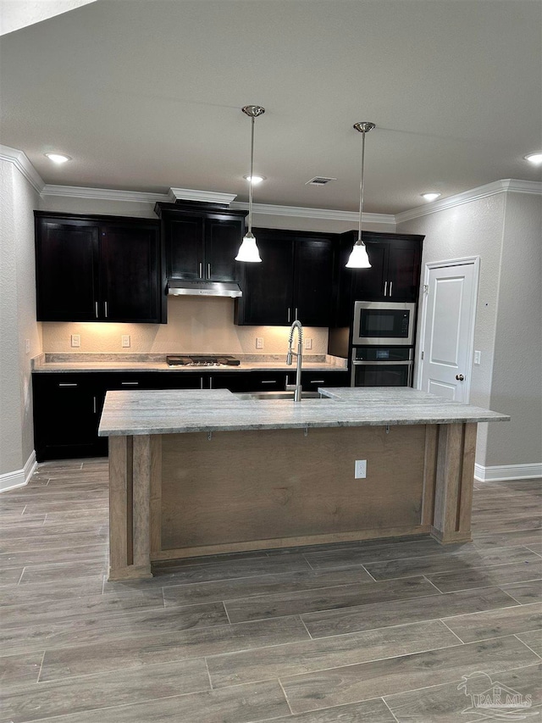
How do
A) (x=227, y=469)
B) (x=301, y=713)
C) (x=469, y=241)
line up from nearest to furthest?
(x=301, y=713), (x=227, y=469), (x=469, y=241)

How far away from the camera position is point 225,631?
2.36 m

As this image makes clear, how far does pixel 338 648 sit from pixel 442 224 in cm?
430

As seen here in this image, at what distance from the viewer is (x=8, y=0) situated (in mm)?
2193

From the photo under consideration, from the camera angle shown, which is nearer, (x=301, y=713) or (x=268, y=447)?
(x=301, y=713)

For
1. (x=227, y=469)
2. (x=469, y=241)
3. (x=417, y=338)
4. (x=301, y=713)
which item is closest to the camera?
(x=301, y=713)

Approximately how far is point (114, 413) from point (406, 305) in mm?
3812

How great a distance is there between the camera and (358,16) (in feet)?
6.65

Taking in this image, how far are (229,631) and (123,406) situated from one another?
1384mm

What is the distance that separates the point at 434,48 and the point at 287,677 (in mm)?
2750

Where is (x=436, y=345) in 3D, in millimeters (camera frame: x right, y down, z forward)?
(1746, -170, 5359)

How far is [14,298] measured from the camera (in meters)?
4.06

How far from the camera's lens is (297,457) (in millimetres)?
3145

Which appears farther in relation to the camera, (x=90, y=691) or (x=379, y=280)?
(x=379, y=280)

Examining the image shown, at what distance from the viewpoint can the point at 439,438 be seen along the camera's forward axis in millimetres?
3346

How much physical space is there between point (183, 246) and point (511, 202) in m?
3.07

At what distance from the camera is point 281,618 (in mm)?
2467

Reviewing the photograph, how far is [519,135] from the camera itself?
322cm

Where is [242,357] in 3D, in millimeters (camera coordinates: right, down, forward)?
(-327, -49, 5852)

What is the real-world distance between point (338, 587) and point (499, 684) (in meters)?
0.90

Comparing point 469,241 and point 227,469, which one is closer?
point 227,469

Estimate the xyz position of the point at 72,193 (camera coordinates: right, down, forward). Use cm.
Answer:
(-201, -170, 514)

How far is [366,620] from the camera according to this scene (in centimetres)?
248
